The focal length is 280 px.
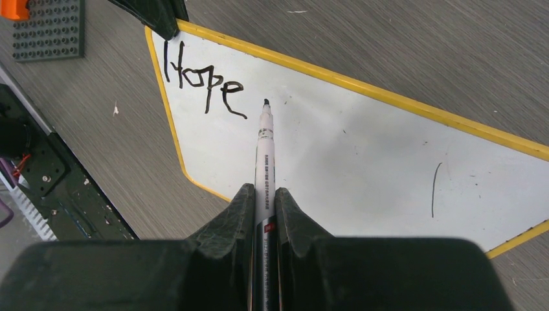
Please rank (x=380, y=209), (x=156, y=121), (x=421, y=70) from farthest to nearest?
(x=156, y=121)
(x=421, y=70)
(x=380, y=209)

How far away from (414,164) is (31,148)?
0.537 m

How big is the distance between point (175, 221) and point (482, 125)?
0.361m

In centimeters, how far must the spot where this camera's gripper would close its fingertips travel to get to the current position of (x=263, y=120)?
4.1

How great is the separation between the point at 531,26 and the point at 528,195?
24.1cm

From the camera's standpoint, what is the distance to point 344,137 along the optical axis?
0.668 feet

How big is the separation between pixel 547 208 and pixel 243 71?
0.214 m

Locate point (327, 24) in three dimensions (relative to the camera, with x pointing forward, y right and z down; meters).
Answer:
(0.347, 0.070, -0.167)

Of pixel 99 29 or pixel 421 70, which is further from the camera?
pixel 99 29

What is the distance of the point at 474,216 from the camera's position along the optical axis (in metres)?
0.200

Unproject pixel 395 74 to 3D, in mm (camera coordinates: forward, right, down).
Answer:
(328, 146, -100)

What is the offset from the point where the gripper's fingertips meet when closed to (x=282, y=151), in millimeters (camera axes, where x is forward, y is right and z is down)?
(94, 13, -24)

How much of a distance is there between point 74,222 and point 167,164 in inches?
7.18

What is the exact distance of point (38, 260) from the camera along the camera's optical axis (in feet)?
0.107

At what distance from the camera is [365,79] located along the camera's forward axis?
335mm

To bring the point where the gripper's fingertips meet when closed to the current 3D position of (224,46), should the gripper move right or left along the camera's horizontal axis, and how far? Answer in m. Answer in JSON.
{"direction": "left", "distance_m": 0.029}

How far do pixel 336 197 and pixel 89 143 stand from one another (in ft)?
1.258

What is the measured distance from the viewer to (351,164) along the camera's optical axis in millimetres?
218

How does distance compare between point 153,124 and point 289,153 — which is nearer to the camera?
point 289,153

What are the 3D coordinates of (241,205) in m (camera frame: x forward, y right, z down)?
(0.112, -0.012, 0.019)

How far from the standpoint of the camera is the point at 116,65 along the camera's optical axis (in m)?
0.417

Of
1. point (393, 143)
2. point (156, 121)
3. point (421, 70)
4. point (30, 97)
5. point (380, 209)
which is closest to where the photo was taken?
point (393, 143)

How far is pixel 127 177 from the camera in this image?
40.9cm

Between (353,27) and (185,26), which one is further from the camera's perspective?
(353,27)

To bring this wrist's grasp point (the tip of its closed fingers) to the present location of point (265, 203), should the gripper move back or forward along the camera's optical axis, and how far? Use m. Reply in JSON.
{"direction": "back", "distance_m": 0.022}

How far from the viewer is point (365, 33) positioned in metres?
0.336

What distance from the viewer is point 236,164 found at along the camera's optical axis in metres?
0.291
